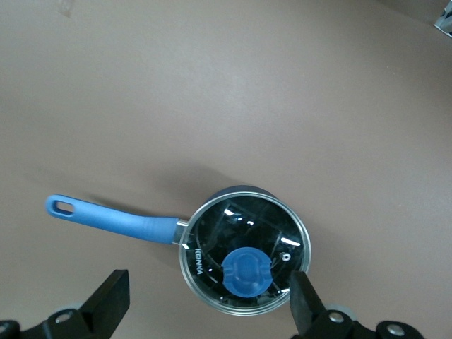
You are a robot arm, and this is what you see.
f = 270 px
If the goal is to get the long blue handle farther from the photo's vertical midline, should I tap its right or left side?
right

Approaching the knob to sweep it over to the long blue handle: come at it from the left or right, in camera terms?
right

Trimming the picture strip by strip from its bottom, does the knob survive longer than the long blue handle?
no

